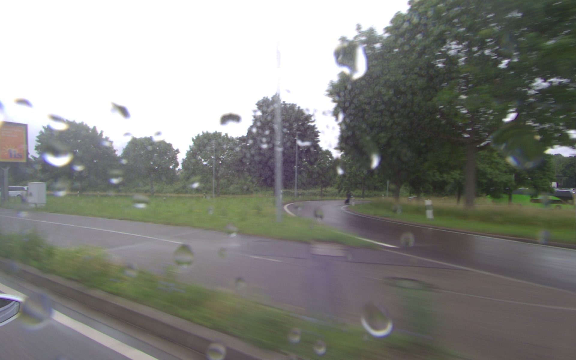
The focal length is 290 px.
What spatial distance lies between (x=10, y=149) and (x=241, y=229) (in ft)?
71.0

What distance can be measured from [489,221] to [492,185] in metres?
39.6

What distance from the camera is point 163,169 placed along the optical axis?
5693cm

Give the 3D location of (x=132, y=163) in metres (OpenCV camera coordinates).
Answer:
(-25.95, -3.58, 49.02)

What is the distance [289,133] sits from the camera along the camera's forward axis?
4322 cm

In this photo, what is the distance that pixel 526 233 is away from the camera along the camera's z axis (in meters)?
10.4

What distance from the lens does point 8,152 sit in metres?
20.2

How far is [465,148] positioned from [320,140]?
26.4m

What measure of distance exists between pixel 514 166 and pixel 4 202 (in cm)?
6263

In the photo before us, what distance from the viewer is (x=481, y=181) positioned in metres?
45.3

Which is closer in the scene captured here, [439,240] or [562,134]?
[439,240]

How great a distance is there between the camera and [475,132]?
16717mm

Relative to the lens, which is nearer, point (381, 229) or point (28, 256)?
point (28, 256)

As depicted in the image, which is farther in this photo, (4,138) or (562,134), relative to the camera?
(4,138)

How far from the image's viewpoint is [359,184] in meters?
78.8

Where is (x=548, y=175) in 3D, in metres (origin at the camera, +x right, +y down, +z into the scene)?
(42.34, -1.59, 47.98)

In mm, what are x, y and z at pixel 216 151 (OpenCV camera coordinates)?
(-13140, -5918, 53569)

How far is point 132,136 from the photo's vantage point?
49.9 m

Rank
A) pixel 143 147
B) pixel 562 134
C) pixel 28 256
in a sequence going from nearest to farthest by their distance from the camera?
pixel 28 256, pixel 562 134, pixel 143 147

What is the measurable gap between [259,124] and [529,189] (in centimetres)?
4465

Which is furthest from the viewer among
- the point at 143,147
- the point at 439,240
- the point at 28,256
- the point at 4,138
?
the point at 143,147

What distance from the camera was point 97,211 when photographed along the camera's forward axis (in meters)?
12.2

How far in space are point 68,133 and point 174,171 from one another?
663 inches
